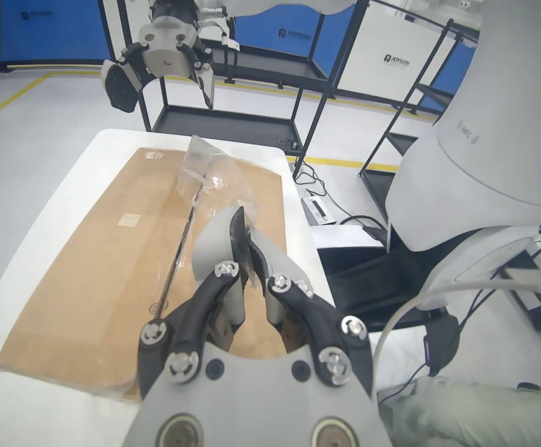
From the camera's viewpoint, the farther of the spot at pixel <216, 275> and the spot at pixel <57, 245> is the spot at pixel <57, 245>.
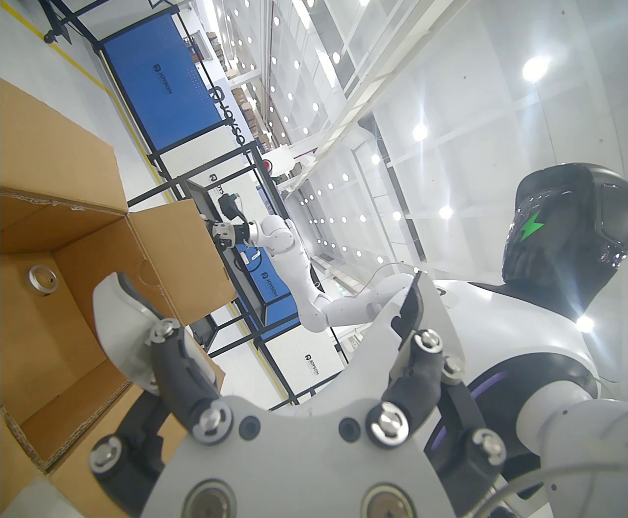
From the camera's viewpoint, the farther of the spot at pixel <151, 46> and the spot at pixel <431, 64> is the spot at pixel <431, 64>.
